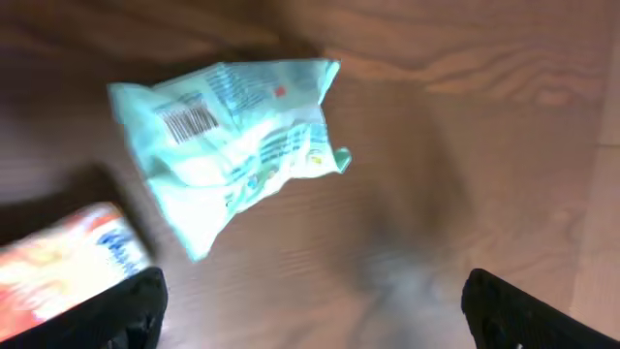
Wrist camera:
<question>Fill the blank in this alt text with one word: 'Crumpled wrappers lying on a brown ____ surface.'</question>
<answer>wooden</answer>
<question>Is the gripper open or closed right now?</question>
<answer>The gripper is open, with its two dark fingers well apart.</answer>
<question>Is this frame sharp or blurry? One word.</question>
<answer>Blurry</answer>
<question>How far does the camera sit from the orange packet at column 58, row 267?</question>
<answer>Approximately 0.128m.</answer>
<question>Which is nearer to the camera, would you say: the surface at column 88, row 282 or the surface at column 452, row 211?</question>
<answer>Going with the surface at column 88, row 282.</answer>
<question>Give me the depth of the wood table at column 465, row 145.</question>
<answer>Roughly 0.308m from the viewpoint.</answer>
